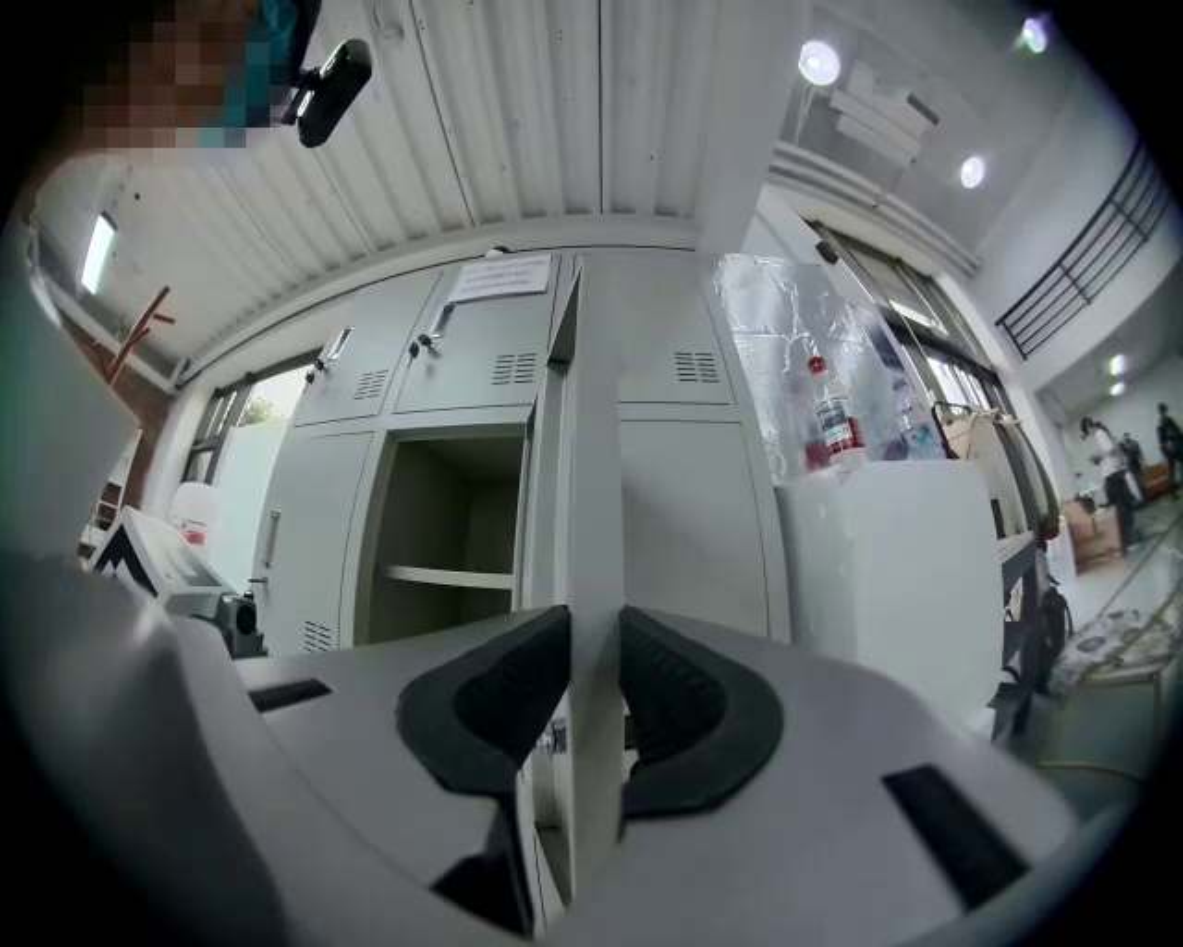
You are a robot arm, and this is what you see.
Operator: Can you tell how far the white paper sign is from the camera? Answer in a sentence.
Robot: The camera is 0.517 meters from the white paper sign.
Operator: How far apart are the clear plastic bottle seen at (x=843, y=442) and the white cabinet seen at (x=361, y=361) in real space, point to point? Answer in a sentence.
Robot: It's about 0.890 meters.
